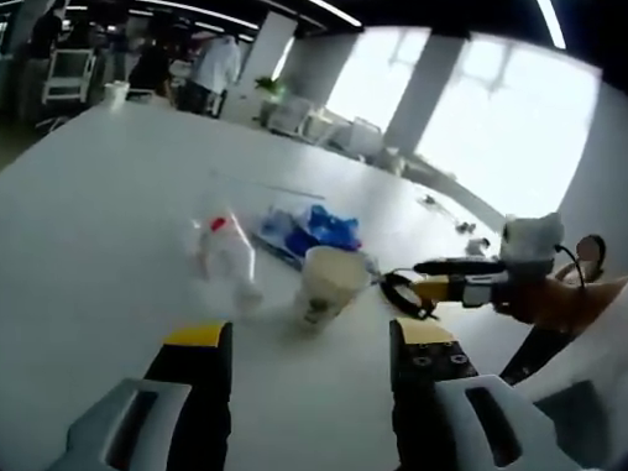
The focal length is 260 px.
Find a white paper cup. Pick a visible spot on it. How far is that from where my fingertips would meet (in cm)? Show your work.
Where the fingertips would meet: pixel (299, 313), depth ≈ 12.4 cm
White paper cup: pixel (323, 303), depth ≈ 25.9 cm
Ahead = object depth − fingertip depth = 25.9 − 12.4 = 13.5 cm
Right of the fingertips ≈ 2.2 cm
Down from the fingertips ≈ 4.3 cm
Straight-line distance = √(ahead² + right² + down²) = √(13.5² + 2.2² + 4.3²) = 14.3 cm
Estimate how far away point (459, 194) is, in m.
2.33
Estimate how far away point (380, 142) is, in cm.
255.8
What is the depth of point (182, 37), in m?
2.45
